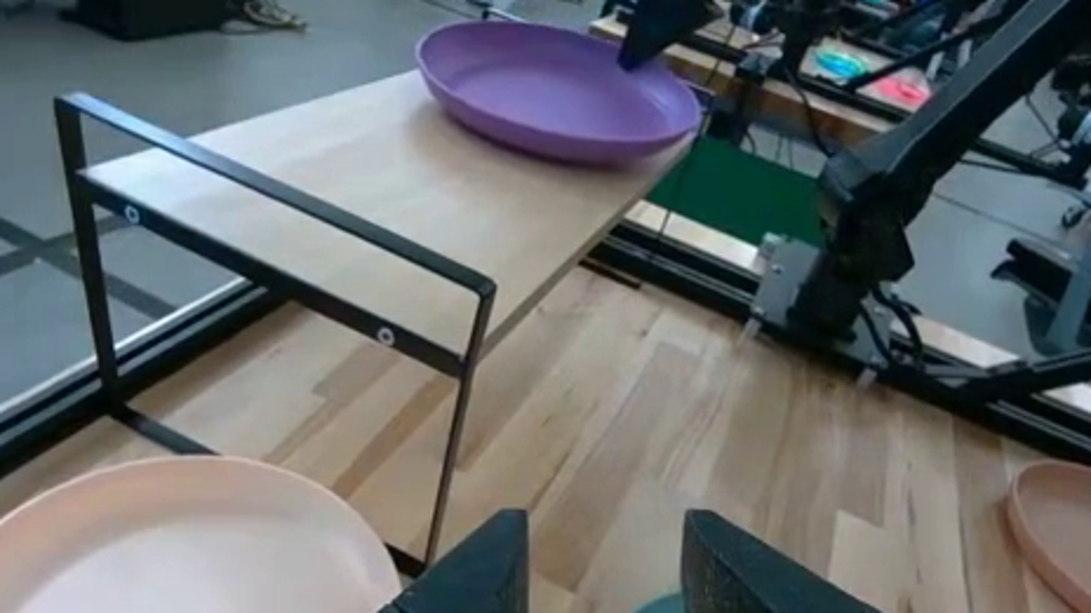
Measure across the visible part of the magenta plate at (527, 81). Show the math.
Actual span ≈ 19.3 cm
Opposite edges: (417, 58), (695, 128)
Span in the image = √((695 − 417)² + (128 − 58)²) = 287 px
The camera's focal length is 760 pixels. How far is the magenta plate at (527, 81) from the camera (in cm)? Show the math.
Distance = focal length × actual span / span in the image = 760 × 19.3 / 287 = 51.1 cm
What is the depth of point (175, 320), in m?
0.475
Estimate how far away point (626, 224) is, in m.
0.773
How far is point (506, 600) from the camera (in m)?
0.078
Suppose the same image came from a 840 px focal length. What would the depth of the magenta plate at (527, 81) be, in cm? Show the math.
Distance = focal length × actual span / span in the image = 840 × 19.3 / 287 = 56.5 cm
